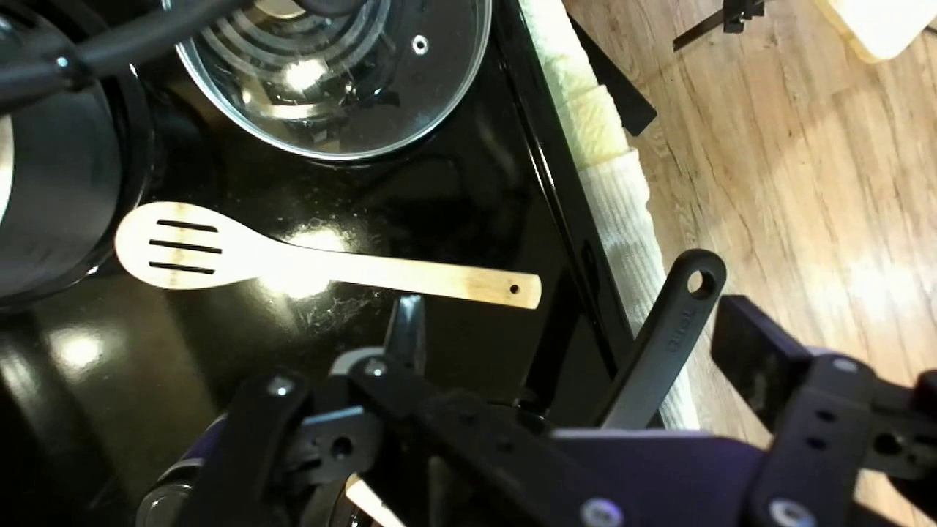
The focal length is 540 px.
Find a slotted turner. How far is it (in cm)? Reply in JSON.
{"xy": [187, 249], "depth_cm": 37.8}
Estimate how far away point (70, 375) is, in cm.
39.0
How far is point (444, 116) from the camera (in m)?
0.365
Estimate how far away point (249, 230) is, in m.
0.382
